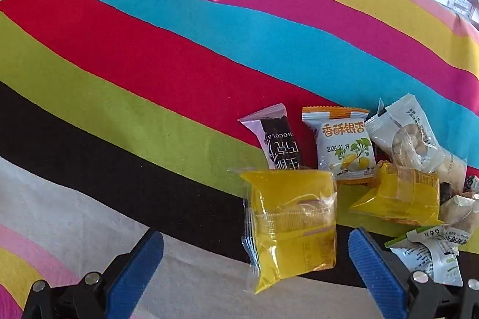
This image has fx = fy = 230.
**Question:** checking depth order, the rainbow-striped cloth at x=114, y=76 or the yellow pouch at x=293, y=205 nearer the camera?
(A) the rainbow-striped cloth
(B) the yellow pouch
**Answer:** B

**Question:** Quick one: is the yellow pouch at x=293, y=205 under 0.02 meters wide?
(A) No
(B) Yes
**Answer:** A

